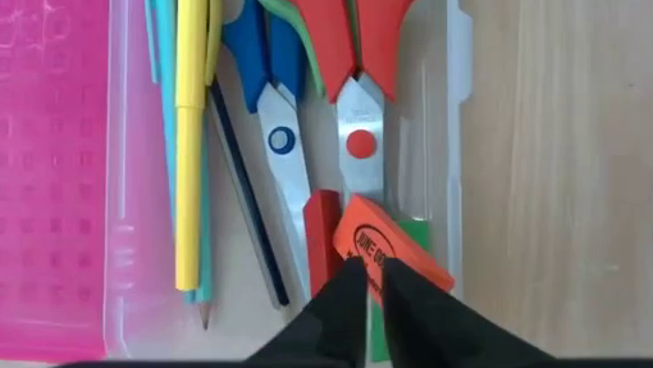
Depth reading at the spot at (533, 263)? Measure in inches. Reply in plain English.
5.3 inches.
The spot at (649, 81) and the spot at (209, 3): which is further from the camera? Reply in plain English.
The spot at (209, 3) lies farther out.
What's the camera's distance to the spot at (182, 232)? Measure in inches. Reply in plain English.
I'd say 6.5 inches.
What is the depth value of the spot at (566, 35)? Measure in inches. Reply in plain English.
Roughly 5.4 inches.
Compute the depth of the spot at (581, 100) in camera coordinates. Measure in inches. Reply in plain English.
It's 5.3 inches away.
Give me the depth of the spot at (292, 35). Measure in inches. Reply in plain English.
The camera is 6.4 inches from the spot at (292, 35).
